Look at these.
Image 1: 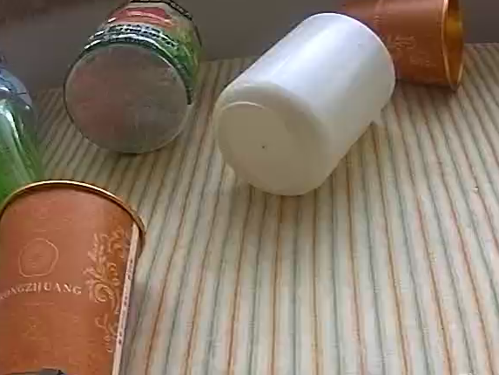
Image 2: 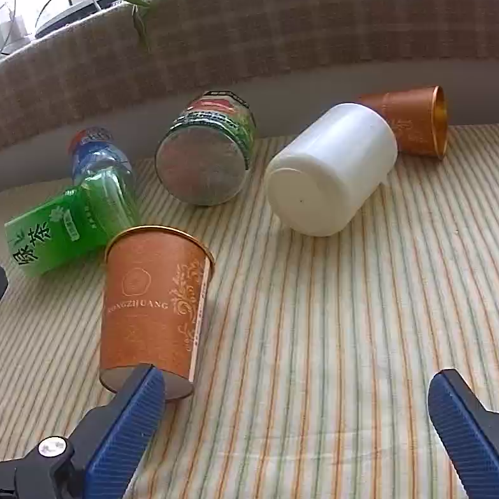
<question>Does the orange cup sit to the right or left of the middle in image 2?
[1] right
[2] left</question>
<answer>2</answer>
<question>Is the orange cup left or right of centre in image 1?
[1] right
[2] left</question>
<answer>2</answer>
